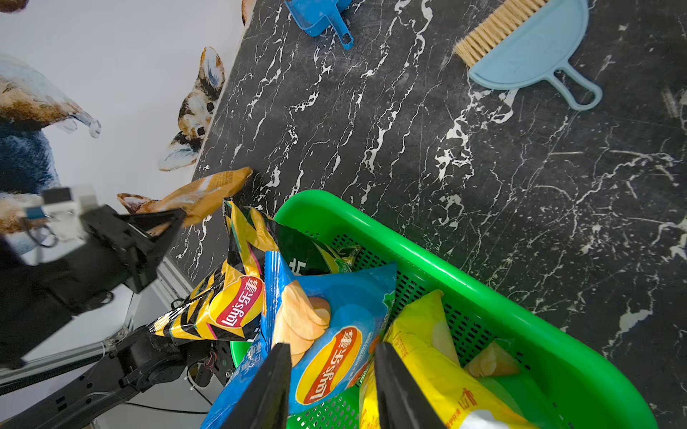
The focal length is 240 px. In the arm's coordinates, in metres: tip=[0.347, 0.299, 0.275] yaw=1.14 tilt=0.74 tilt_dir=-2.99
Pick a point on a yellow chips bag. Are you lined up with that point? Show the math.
Yellow chips bag: at (466, 405)
Where the gripper would land if it went straight down: (420, 283)
Gap right in the image ≈ 0.045 m
Gap up in the image ≈ -0.046 m
Image right, in the arm's axes = (cos(yaw), sin(yaw)) = (cos(1.14), sin(1.14)) = (0.418, 0.909)
Image up, in the arm's axes = (-sin(yaw), cos(yaw)) = (-0.909, 0.418)
Move = gap right × image right + gap up × image up = 0.045 × (0.418, 0.909) + (-0.046) × (-0.909, 0.418) = (0.061, 0.022) m
Goal = tip + move = (0.347, 0.299) + (0.061, 0.022) = (0.408, 0.321) m
Length of the move = √(0.061² + 0.022²) = 0.065 m
Lined up (within 0.02 m)? 0.065 ≥ 0.02, so no
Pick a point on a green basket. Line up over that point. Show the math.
Green basket: at (590, 394)
Where the gripper would land if it went straight down: (420, 283)
Gap right in the image ≈ 0.133 m
Gap up in the image ≈ -0.064 m
Image right, in the arm's axes = (cos(yaw), sin(yaw)) = (cos(1.14), sin(1.14)) = (0.418, 0.909)
Image up, in the arm's axes = (-sin(yaw), cos(yaw)) = (-0.909, 0.418)
Move = gap right × image right + gap up × image up = 0.133 × (0.418, 0.909) + (-0.064) × (-0.909, 0.418) = (0.114, 0.094) m
Goal = tip + move = (0.347, 0.299) + (0.114, 0.094) = (0.461, 0.393) m
Length of the move = √(0.114² + 0.094²) = 0.148 m
Already lined up (within 0.02 m)? 0.148 ≥ 0.02, so no
